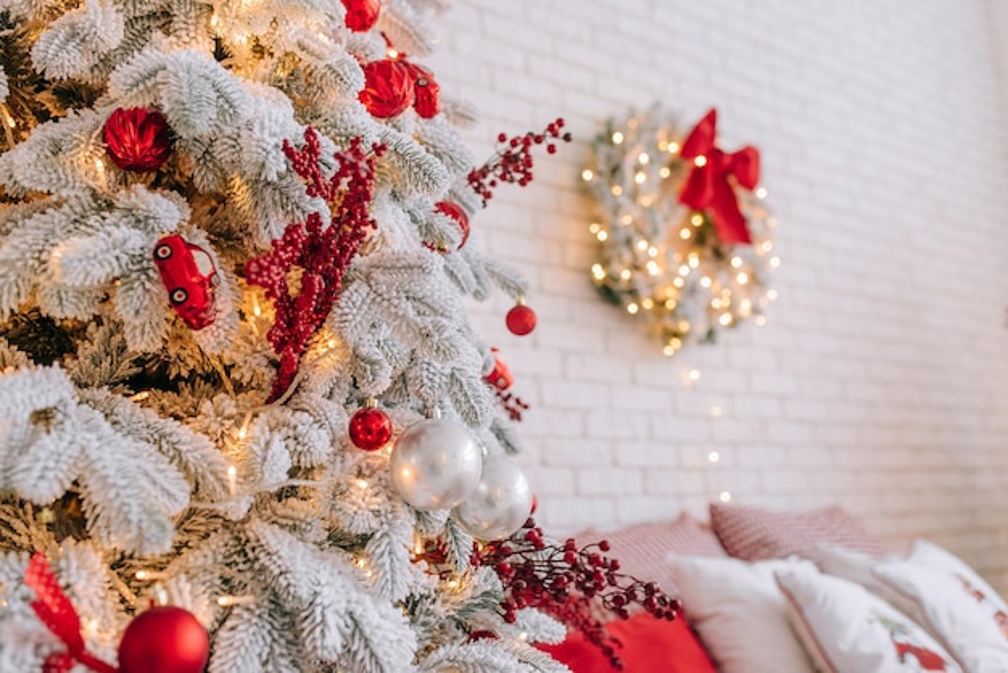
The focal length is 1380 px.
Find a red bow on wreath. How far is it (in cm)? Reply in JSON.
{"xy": [718, 179], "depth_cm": 271.8}
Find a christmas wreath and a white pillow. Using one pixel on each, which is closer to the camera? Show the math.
Christmas wreath: pixel (678, 227), depth ~ 268.8 cm
White pillow: pixel (862, 573), depth ~ 227.8 cm
Depths: 227.8 < 268.8
Closer to the camera: white pillow
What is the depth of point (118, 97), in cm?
154.7
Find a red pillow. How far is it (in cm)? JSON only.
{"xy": [788, 532], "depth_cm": 247.7}
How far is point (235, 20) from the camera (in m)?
1.62
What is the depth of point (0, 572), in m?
1.43
